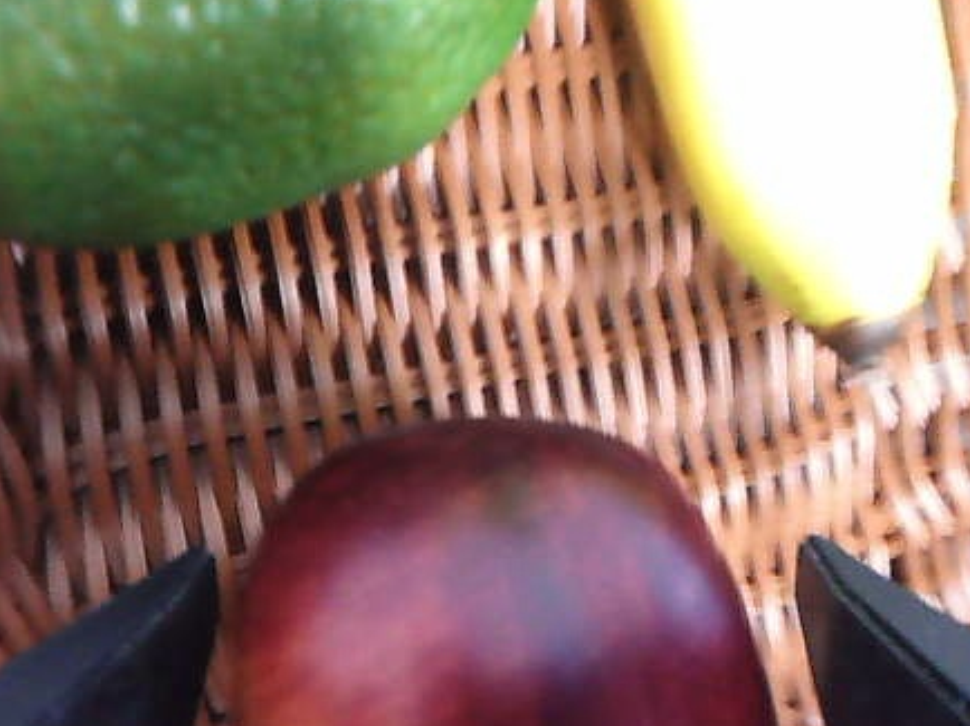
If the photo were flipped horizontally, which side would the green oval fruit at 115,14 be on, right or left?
Right
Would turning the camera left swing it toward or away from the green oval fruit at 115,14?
Toward
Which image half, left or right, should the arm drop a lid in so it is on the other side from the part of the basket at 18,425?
Right
